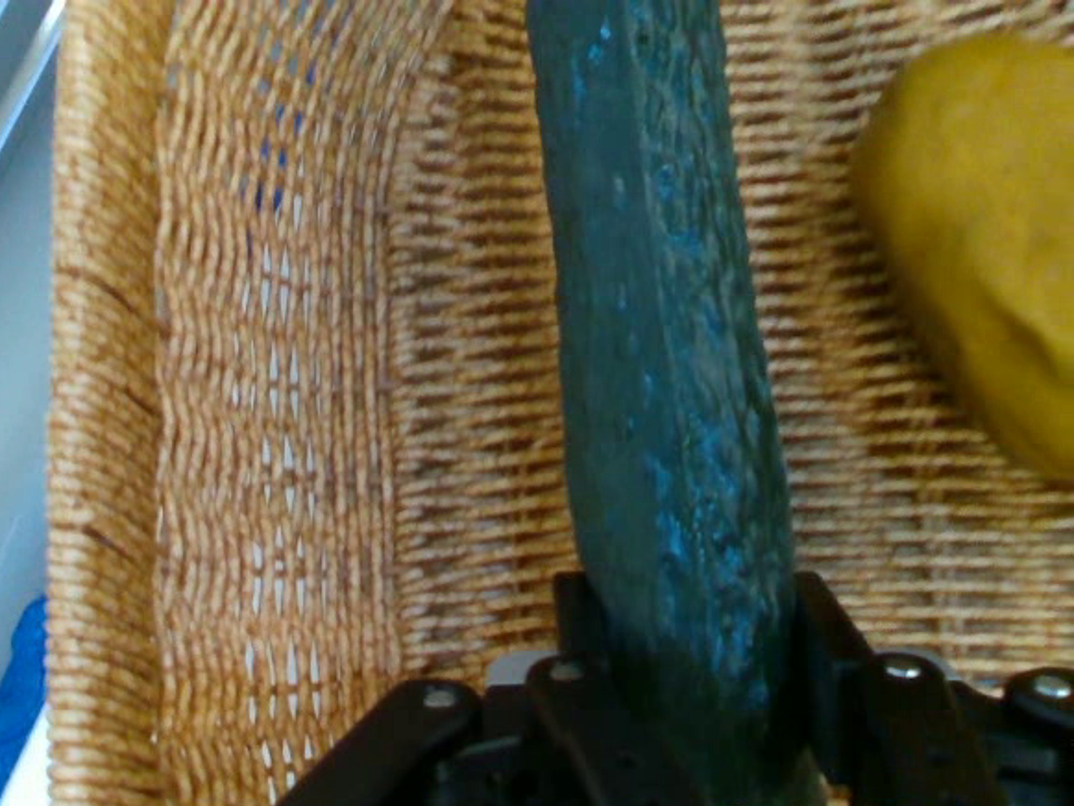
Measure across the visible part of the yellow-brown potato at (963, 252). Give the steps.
True span ≈ 6.3 cm
Opposite edges: (963, 41), (963, 400)
Span in the image = 400 - 41 = 359 px
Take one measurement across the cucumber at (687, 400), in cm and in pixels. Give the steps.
True span ≈ 3.0 cm
Opposite edges: (564, 413), (770, 393)
Span in the image = √((770 - 564)² + (413 - 393)²) = 207 px
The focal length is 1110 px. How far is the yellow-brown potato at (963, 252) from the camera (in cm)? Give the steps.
Distance = focal length × true span / span in the image = 1110 × 6.3 / 359 = 19.5 cm
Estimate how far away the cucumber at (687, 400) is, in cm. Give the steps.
Distance = focal length × true span / span in the image = 1110 × 3.0 / 207 = 16.1 cm
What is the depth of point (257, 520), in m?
0.218
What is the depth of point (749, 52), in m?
0.256
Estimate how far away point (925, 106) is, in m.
0.195
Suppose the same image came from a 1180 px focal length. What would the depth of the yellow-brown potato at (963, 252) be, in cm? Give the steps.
Distance = focal length × true span / span in the image = 1180 × 6.3 / 359 = 20.7 cm
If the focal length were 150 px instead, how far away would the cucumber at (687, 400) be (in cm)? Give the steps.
Distance = focal length × true span / span in the image = 150 × 3.0 / 207 = 2.2 cm
